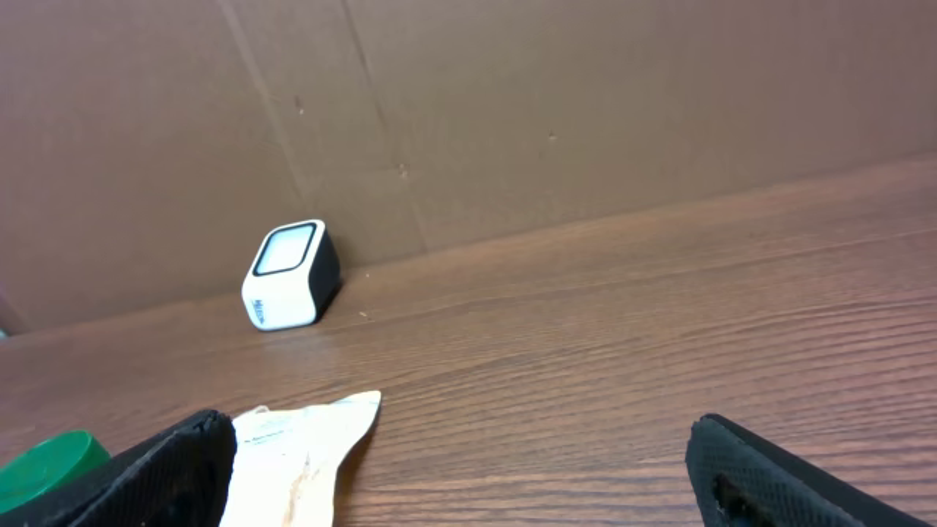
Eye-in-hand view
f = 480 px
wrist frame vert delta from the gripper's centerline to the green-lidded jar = Down 16.6 cm
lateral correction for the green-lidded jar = Left 25.5 cm
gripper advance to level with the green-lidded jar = 15.0 cm
